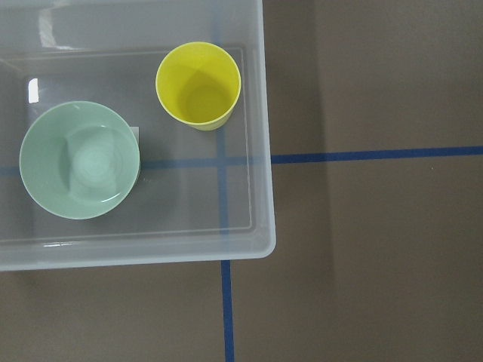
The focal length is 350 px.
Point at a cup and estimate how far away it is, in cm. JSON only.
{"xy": [79, 161], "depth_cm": 39.4}
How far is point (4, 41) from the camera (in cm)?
37.2
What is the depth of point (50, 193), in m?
0.367
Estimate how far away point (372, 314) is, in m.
0.391
